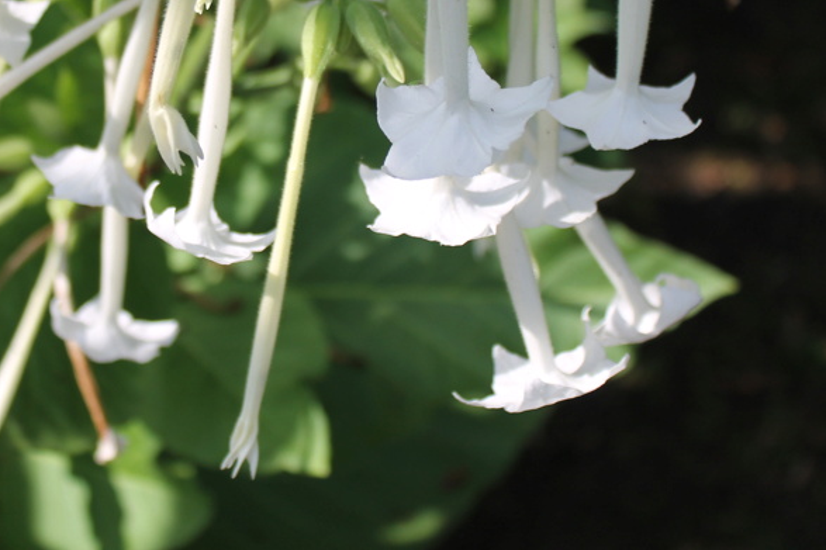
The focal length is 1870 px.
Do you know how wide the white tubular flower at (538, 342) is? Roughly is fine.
About 3 centimeters
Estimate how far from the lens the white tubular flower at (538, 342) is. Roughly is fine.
About 41 centimeters
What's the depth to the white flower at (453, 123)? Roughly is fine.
About 36 centimeters
